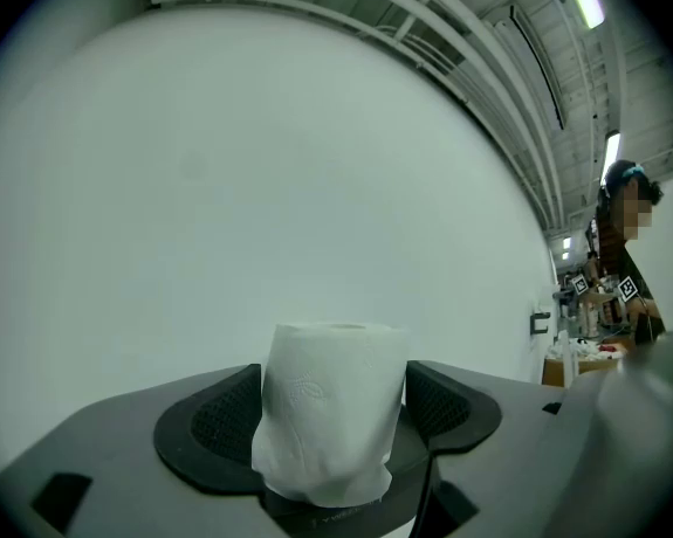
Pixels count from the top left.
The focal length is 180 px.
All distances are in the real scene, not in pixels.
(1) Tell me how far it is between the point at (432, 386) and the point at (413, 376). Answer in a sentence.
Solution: The point at (413, 376) lies at a distance from the point at (432, 386) of about 1.3 cm.
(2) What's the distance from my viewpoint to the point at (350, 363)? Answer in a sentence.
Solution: The distance from the camera to the point at (350, 363) is 6.1 cm.
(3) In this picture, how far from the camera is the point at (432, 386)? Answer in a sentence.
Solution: Looking through the camera, the point at (432, 386) is about 5.4 cm away.
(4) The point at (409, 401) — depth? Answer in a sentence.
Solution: Looking through the camera, the point at (409, 401) is about 6.6 cm away.
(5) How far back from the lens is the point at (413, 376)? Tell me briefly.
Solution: The depth of the point at (413, 376) is 6.7 cm.
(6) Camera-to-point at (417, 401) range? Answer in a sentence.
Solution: The point at (417, 401) has a depth from the camera of 6.0 cm.
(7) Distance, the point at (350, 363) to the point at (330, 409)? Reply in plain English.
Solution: Straight-line distance, the point at (350, 363) to the point at (330, 409): 2.0 cm.
